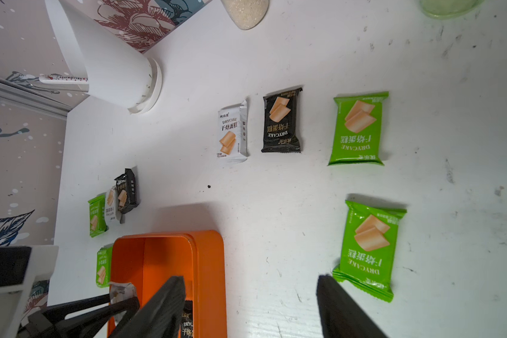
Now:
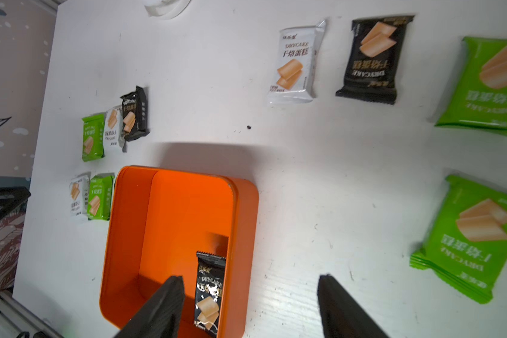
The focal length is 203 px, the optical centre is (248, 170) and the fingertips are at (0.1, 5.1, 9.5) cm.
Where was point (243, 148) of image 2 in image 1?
[207, 204]
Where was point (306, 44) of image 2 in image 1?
[235, 119]
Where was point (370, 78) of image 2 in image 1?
[279, 137]
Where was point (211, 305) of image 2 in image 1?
out of view
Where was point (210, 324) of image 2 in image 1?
out of view
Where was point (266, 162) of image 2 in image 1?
[224, 213]
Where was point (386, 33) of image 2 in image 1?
[284, 103]
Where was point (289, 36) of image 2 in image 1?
[224, 115]
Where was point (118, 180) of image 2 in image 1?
[113, 250]
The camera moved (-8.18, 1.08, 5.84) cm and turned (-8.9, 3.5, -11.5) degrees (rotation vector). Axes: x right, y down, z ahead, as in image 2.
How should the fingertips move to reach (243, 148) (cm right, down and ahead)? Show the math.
Match in image 1: (207, 204)
Lens distortion: small
With the camera's turn undone = (207, 204) rotated by (8.9, -3.5, 11.5) degrees = (192, 163)
Parallax in x = 192 - 243 = -51 px
Pixels from centre = 192 - 248 = -56 px
Depth = (focal length * move right - pixels from centre * move ahead) / parallax = (203 * (-8.18) - (-56) * 5.84) / (-51) = (-1660.54 - (-327.04)) / (-51) = -1333.5 / (-51) = 26.1 cm
Right of the camera ~ -0.6 cm
Down from the camera ~ -2.6 cm
Offset = (right, down, depth) - fingertips = (-0.6, -2.6, 26.1) - (0.1, 5.1, 9.5) = (-0.7, -7.7, 16.6) cm
Between the fingers? no
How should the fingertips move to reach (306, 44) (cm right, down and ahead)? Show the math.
Match in image 1: (235, 119)
Lens distortion: small
With the camera's turn undone = (235, 119) rotated by (8.9, -3.5, 11.5) degrees = (236, 81)
Parallax in x = 236 - 306 = -70 px
Pixels from centre = 236 - 248 = -12 px
Depth = (focal length * move right - pixels from centre * move ahead) / parallax = (203 * (-8.18) - (-12) * 5.84) / (-70) = (-1660.54 - (-70.08)) / (-70) = -1590.46 / (-70) = 22.7 cm
Right of the camera ~ 6.6 cm
Down from the camera ~ -13.1 cm
Offset = (right, down, depth) - fingertips = (6.6, -13.1, 22.7) - (0.1, 5.1, 9.5) = (6.5, -18.2, 13.2) cm
Between the fingers? no
